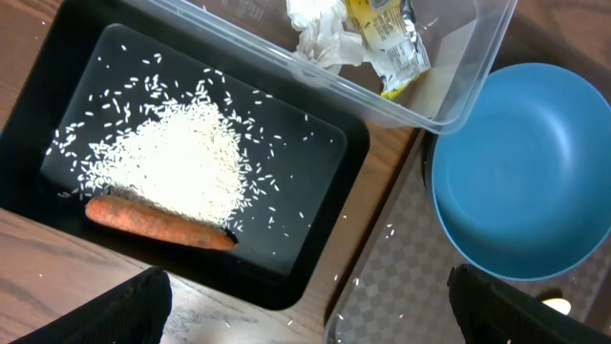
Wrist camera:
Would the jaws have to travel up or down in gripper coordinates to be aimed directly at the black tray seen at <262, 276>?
down
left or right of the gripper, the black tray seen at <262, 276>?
left
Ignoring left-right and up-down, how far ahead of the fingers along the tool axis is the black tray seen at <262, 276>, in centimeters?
~15.7 centimeters
